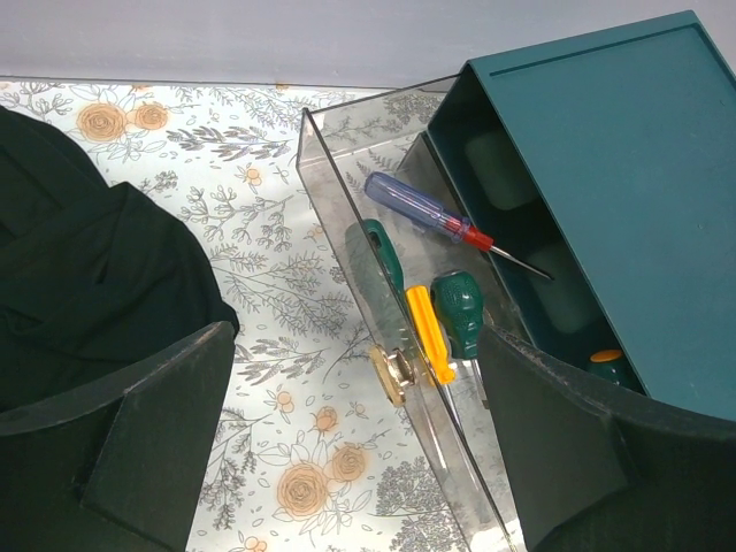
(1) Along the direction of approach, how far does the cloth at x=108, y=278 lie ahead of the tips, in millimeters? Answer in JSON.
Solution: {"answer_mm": 124}
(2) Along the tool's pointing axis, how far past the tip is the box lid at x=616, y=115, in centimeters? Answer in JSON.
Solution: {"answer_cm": 21.2}
